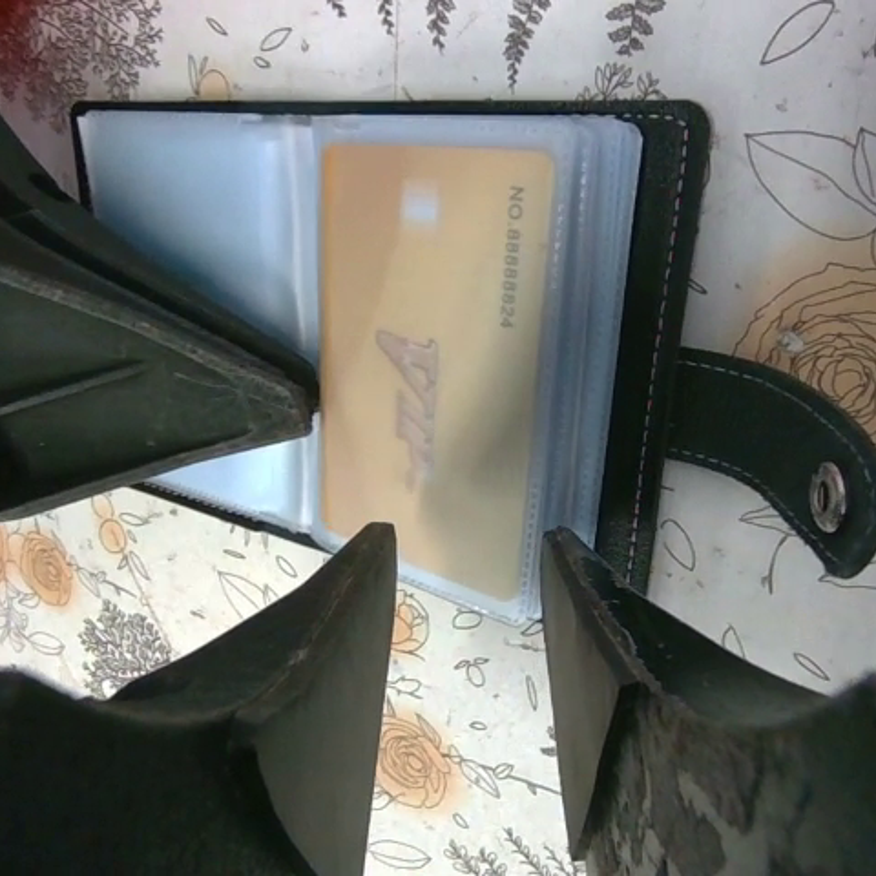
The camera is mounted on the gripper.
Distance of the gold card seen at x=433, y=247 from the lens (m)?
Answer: Depth: 0.149 m.
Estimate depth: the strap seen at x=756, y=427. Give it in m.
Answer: Maybe 0.139 m.
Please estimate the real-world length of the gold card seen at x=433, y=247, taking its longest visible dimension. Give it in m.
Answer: Approximately 0.085 m.
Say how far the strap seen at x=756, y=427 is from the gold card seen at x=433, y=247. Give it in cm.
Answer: Roughly 6.8 cm in a straight line.
